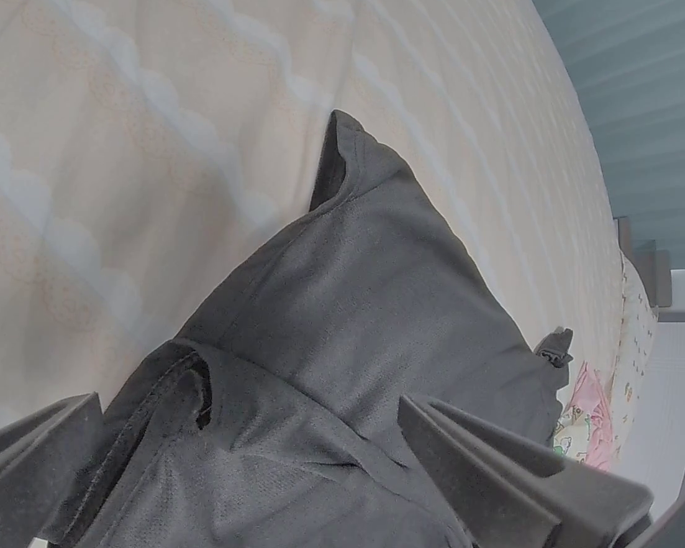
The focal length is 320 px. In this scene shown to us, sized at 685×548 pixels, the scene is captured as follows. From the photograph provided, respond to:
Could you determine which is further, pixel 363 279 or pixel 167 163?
pixel 363 279

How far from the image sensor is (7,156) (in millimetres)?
77

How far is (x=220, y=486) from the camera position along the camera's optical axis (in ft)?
0.432

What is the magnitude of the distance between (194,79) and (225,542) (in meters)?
0.239

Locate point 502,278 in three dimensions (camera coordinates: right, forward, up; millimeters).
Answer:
(165, 334, -6)

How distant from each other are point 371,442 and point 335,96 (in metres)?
0.214

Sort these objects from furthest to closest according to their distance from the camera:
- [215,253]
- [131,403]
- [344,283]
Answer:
[344,283] > [215,253] > [131,403]

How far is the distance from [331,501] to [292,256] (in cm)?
15.3

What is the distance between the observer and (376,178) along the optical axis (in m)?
0.178

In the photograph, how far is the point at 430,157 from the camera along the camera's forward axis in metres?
0.252

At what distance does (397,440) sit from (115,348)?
17.9 centimetres

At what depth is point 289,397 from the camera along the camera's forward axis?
0.489ft

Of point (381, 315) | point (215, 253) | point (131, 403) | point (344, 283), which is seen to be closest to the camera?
point (131, 403)

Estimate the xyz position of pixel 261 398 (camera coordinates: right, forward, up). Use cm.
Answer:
(-3.4, 13.9, -5.7)

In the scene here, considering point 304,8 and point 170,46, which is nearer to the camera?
point 170,46

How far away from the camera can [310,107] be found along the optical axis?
0.576ft

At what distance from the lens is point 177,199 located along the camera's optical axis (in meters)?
0.127

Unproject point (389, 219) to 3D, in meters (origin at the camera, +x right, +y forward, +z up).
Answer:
(0.027, 0.190, 0.031)

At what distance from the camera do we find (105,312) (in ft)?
0.351

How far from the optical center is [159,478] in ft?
0.368

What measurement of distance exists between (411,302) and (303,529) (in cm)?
15.2

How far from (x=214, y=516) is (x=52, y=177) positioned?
0.173 metres

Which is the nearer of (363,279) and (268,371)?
(268,371)
